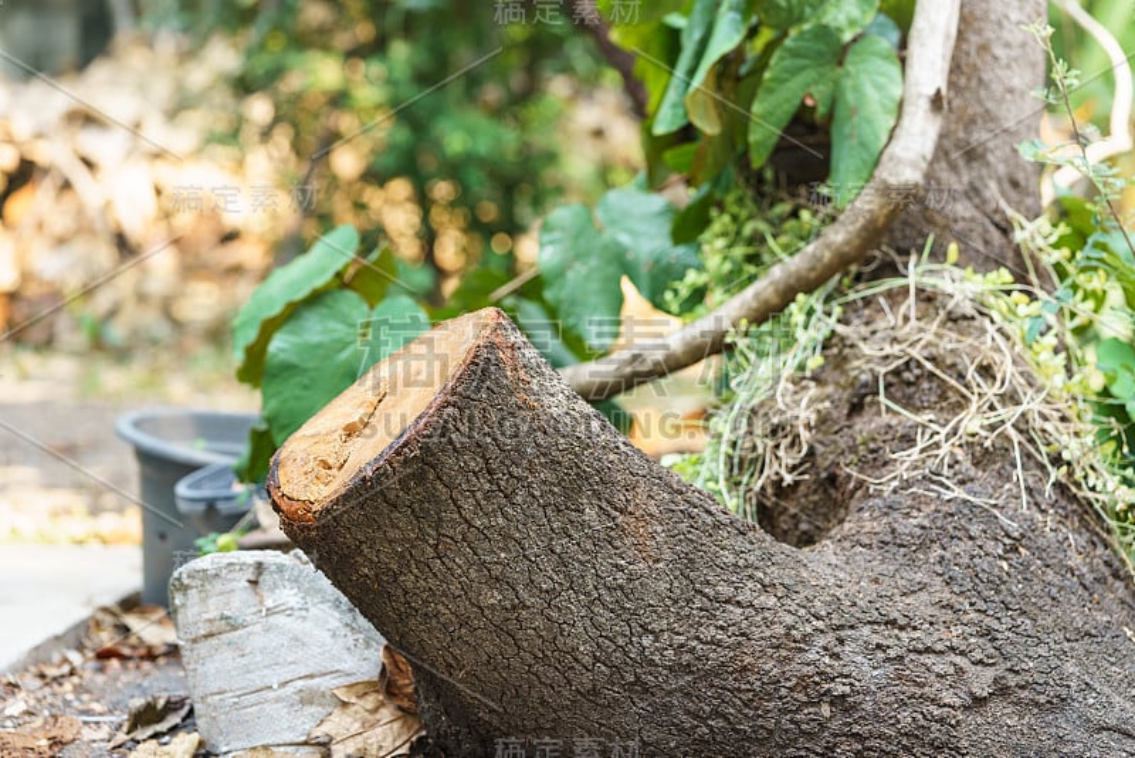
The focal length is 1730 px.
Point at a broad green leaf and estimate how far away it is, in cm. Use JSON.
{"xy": [863, 112], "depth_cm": 159.0}
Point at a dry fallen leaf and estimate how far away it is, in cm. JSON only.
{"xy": [132, 632], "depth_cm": 183.7}
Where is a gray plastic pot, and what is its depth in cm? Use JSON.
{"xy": [162, 473], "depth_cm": 194.4}
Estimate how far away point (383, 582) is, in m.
1.27
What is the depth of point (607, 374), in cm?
164.6
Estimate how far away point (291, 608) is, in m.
1.49
